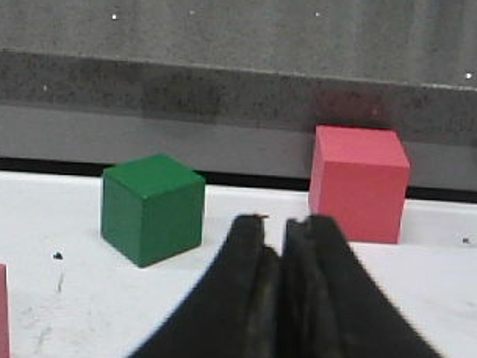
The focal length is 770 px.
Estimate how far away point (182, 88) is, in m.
0.56
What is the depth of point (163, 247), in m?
0.48
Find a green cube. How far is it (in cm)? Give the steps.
Pixel: (154, 194)
Endpoints: (153, 155), (153, 263)
Apparent size = 263 − 155 = 108 px
True size ≈ 7.1 cm
Depth = focal length × true size / apparent size = 770 × 7.1 / 108 = 50.6 cm
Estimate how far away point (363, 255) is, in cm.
51.6
